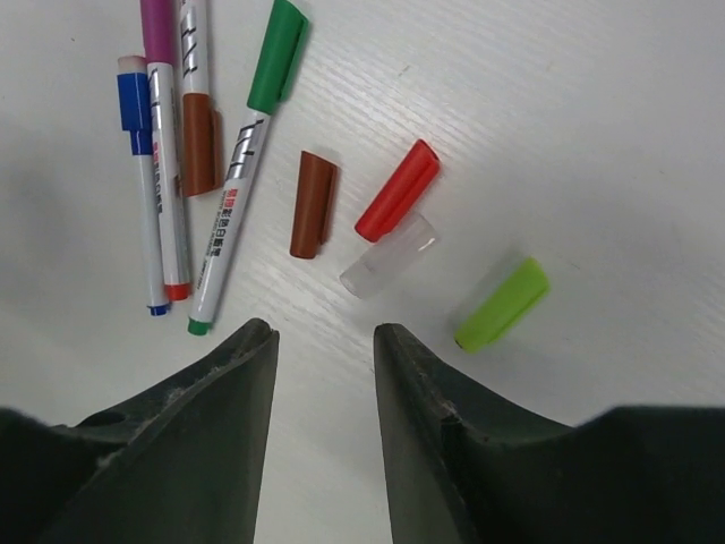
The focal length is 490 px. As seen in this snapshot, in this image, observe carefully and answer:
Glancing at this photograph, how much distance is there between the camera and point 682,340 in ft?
0.593

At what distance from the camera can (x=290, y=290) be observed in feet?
0.679

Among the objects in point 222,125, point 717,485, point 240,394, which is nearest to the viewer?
point 717,485

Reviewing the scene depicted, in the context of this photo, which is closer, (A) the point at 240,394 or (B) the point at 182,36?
(A) the point at 240,394

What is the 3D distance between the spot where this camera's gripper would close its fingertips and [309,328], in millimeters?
61

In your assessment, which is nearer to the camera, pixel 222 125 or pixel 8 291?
pixel 222 125

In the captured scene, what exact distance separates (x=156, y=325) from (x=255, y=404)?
0.130m

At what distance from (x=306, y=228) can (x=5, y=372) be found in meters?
0.191

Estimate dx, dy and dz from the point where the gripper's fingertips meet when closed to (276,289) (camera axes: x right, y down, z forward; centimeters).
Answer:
(-2.5, -1.0, 5.9)

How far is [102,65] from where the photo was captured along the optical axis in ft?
0.674

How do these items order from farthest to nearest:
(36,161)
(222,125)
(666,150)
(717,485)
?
1. (36,161)
2. (222,125)
3. (666,150)
4. (717,485)

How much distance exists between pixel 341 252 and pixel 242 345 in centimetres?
9.1

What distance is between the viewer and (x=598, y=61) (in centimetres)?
17.1

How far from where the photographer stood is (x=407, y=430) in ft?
0.306

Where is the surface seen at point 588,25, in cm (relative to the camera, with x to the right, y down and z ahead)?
(7.6, -8.4, 16.9)

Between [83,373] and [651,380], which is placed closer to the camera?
[651,380]

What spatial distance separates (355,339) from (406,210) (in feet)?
0.193

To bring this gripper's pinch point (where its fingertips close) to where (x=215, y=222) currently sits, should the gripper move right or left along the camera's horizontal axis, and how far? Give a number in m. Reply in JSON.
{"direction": "left", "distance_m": 0.049}

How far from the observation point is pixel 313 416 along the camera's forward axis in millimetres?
215

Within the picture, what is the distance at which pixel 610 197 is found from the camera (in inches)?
6.98

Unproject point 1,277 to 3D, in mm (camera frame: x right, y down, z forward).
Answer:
(-184, 3, 236)

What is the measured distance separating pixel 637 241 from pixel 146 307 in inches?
8.05

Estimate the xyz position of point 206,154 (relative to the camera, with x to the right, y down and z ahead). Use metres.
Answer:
(-0.064, -0.048, 0.196)

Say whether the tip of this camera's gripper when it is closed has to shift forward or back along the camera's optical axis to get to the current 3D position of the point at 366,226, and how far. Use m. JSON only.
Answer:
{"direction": "forward", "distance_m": 0.039}

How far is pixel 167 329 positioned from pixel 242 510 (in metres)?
0.140

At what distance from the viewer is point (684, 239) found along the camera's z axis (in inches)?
6.90

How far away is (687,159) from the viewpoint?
0.560 feet
